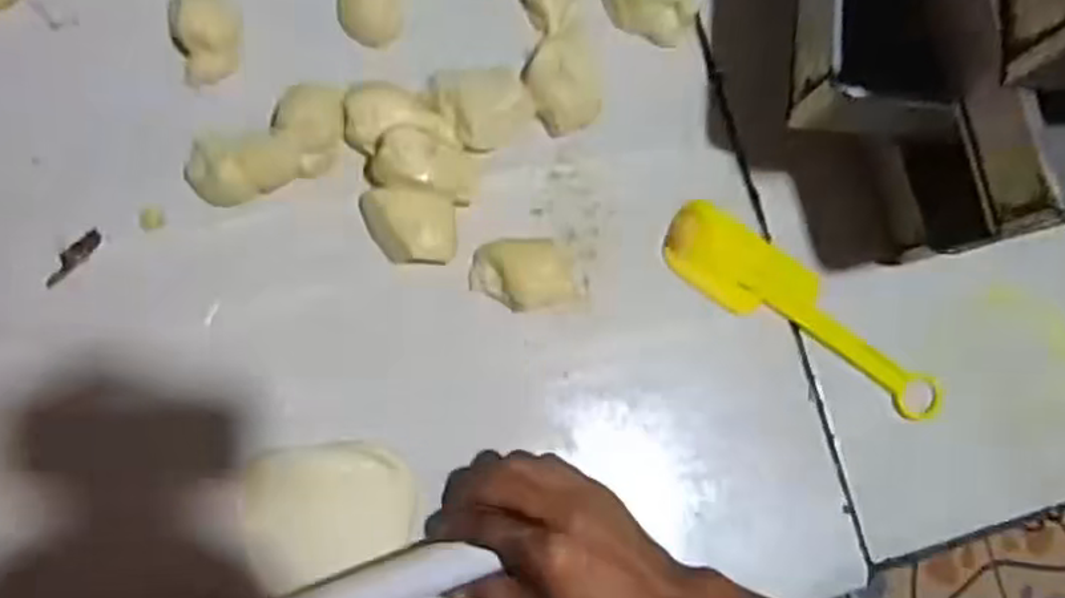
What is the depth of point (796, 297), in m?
0.510
